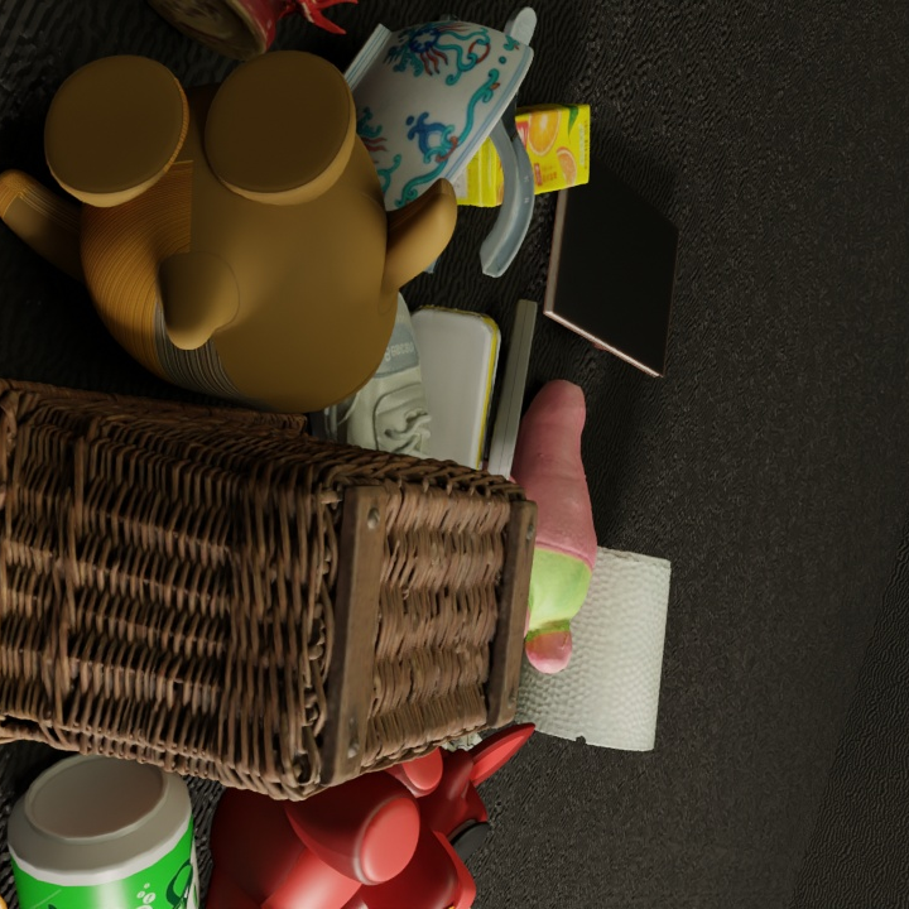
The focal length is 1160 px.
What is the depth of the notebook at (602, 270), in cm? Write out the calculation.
Opposite edges: (595, 164), (659, 376)
Actual span across the line of sight: about 18.5 cm
Span in the image = sqrt((659 - 595)^2 + (376 - 164)^2) = 221 px
Depth = focal length * actual span / span in the image = 1160 * 18.5 / 221 = 97.1 cm
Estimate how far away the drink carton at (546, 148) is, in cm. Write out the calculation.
Opposite edges: (452, 180), (590, 144)
Actual span across the line of sight: about 9.9 cm
Span in the image = sqrt((590 - 452)^2 + (180 - 144)^2) = 143 px
Depth = focal length * actual span / span in the image = 1160 * 9.9 / 143 = 80.3 cm
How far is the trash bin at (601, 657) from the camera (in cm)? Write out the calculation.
Opposite edges: (608, 549), (586, 744)
Actual span across the line of sight: about 17.2 cm
Span in the image = sqrt((608 - 586)^2 + (744 - 549)^2) = 196 px
Depth = focal length * actual span / span in the image = 1160 * 17.2 / 196 = 101.8 cm
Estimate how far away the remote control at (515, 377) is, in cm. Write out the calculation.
Opposite edges: (530, 300), (497, 474)
Actual span across the line of sight: about 12.7 cm
Span in the image = sqrt((530 - 497)^2 + (474 - 300)^2) = 177 px
Depth = focal length * actual span / span in the image = 1160 * 12.7 / 177 = 83.2 cm
